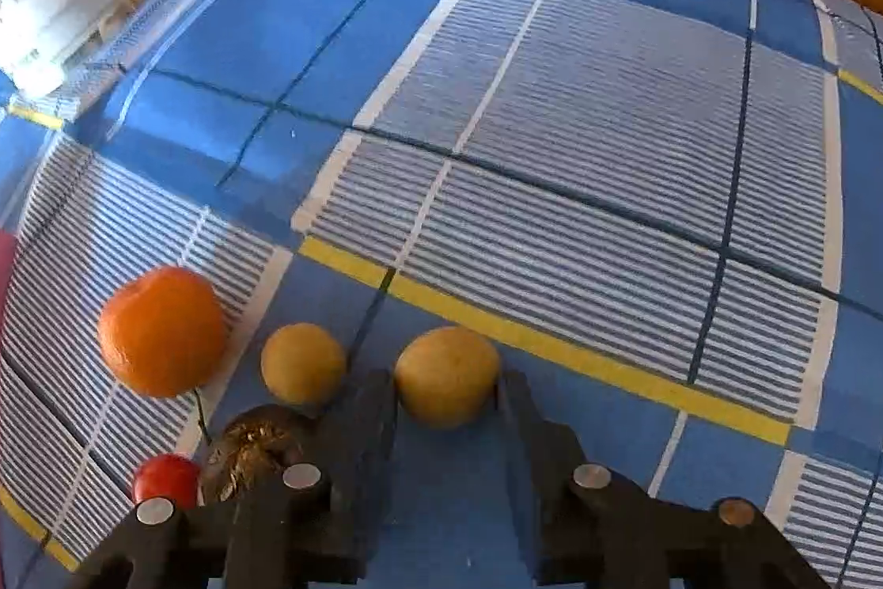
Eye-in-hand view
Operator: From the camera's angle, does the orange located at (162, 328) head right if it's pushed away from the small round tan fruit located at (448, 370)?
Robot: no
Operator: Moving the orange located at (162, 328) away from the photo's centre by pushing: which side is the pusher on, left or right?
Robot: right
